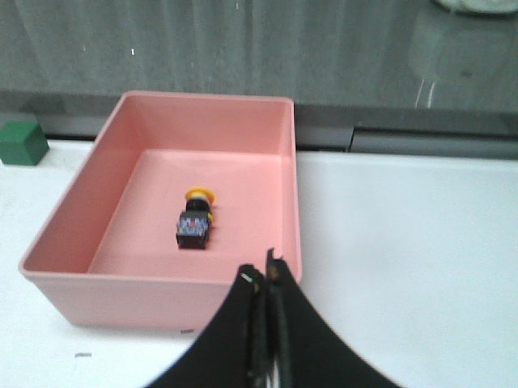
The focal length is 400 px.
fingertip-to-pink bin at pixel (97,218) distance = 403 millimetres
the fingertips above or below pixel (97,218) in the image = below
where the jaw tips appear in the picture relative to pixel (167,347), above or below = above
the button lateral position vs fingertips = left by 78 millimetres
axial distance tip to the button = 330 millimetres
